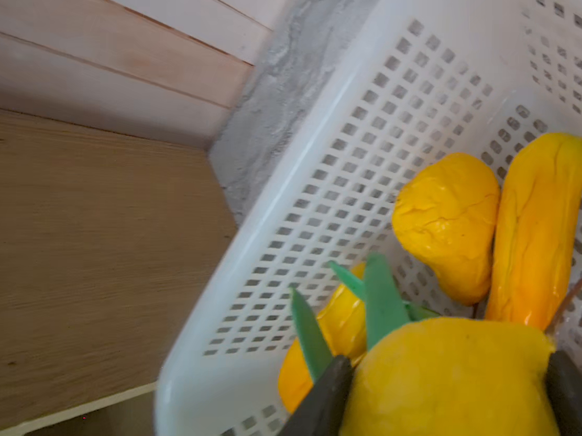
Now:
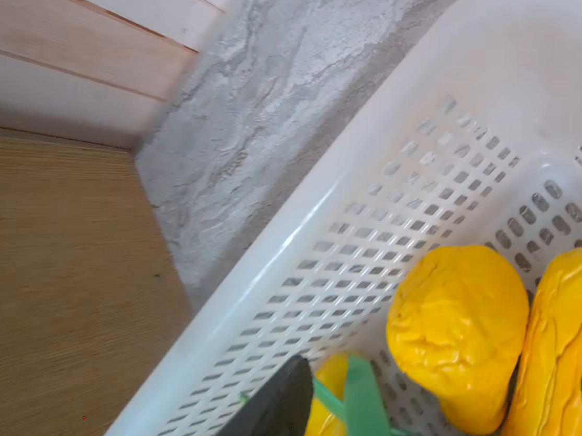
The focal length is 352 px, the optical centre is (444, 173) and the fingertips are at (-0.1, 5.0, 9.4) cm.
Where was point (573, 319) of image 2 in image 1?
[526, 186]
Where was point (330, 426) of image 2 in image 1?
[356, 311]
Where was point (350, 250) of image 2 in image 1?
[361, 154]
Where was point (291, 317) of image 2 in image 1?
[322, 212]
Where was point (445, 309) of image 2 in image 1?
[428, 183]
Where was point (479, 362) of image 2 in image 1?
[453, 217]
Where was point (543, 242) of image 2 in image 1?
[516, 153]
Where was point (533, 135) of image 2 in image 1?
[497, 64]
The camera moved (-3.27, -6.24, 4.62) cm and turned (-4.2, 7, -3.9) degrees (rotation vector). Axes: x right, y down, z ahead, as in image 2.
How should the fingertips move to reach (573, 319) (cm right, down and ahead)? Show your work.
Same point in image 1: (526, 186)
Lens distortion: small
Corrected for the turn = (526, 186) rotated by (4.2, -7, 3.9) degrees = (482, 164)
Shift in y = 164 − 319 = -155 px
Pixels from centre = 164 − 173 = -9 px
Depth = (focal length × move down − pixels from centre × move ahead) ÷ shift = (352 × (-6.24) − (-9) × 4.62) ÷ (-155) = (-2196.48 − (-41.58)) ÷ (-155) = -2154.9 ÷ (-155) = 13.9 cm
Right of the camera ≈ 5.1 cm
Down from the camera ≈ 5.4 cm
From the fingertips = (right, down, depth) − fingertips = (5.1, 5.4, 13.9) − (-0.1, 5.0, 9.4) = (5.2, 0.4, 4.5) cm
If I closed now, would that point be between the fingertips? no
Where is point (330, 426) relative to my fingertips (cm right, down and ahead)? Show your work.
Same point in image 1: (356, 311)
Lens distortion: small
Corrected for the turn = (356, 311) rotated by (4.2, -7, 3.9) degrees = (303, 279)
Shift in y = 279 − 426 = -147 px
Pixels from centre = 279 − 173 = 106 px
Depth = (focal length × move down − pixels from centre × move ahead) ÷ shift = (352 × (-6.24) − 106 × 4.62) ÷ (-147) = (-2196.48 − 489.72) ÷ (-147) = -2686.2 ÷ (-147) = 18.3 cm
Right of the camera ≈ -5.9 cm
Down from the camera ≈ 12.4 cm
From the fingertips = (right, down, depth) − fingertips = (-5.9, 12.4, 18.3) − (-0.1, 5.0, 9.4) = (-5.8, 7.4, 8.9) cm
If I closed now, would that point be between the fingertips? no
